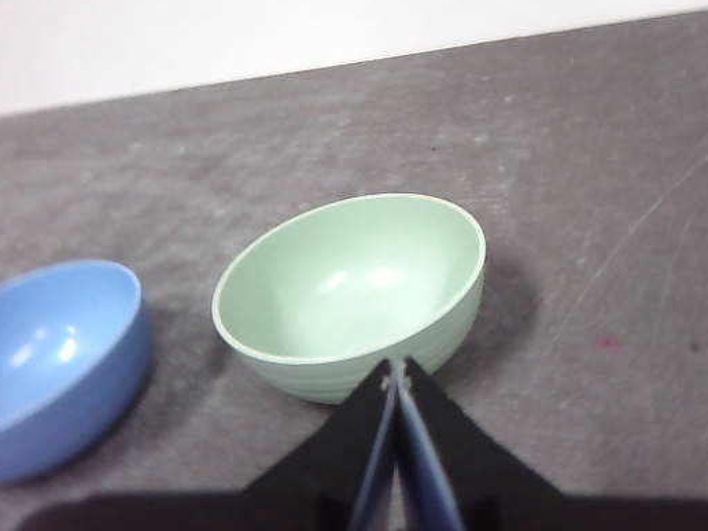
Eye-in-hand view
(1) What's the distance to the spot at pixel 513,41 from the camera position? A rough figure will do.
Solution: The spot at pixel 513,41 sits about 70 cm away.
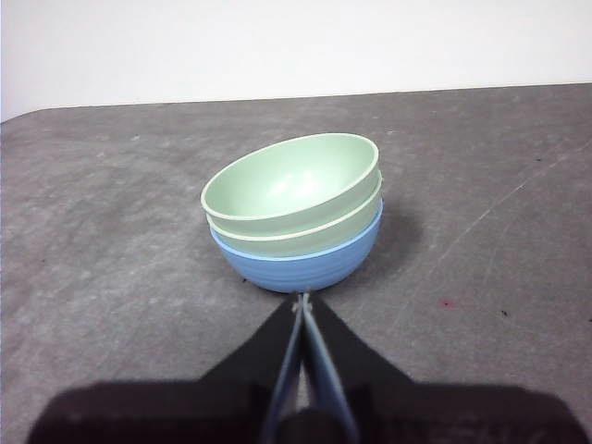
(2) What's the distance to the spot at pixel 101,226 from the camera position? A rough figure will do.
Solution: The spot at pixel 101,226 sits about 45 cm away.
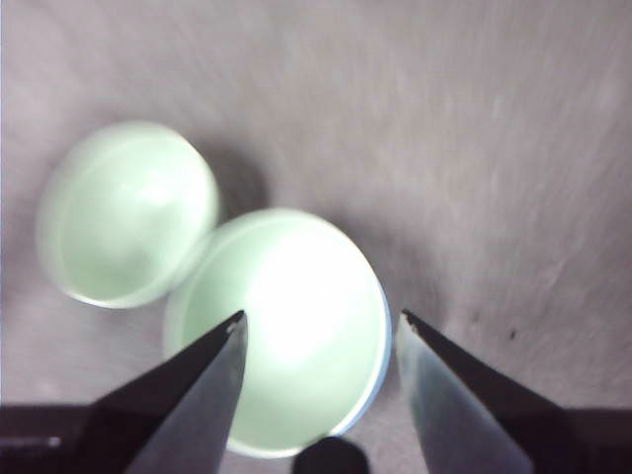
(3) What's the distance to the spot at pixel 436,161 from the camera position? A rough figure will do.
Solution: The spot at pixel 436,161 sits about 33 cm away.
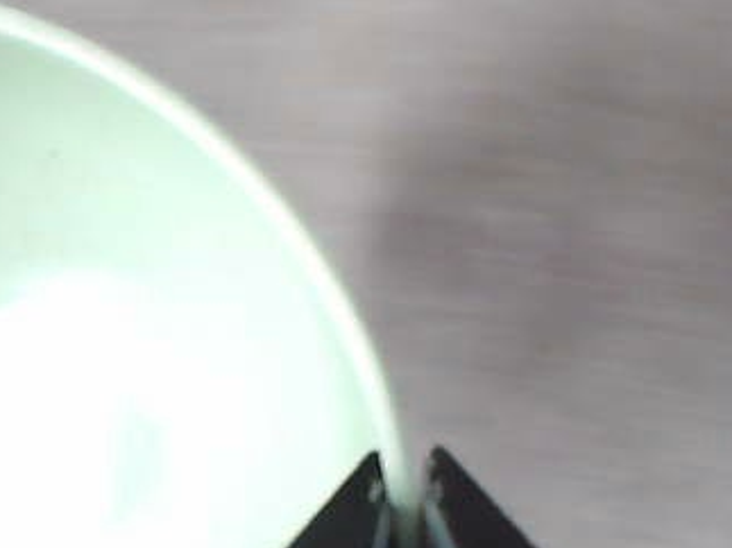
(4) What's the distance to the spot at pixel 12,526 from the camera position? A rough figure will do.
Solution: The spot at pixel 12,526 sits about 18 cm away.
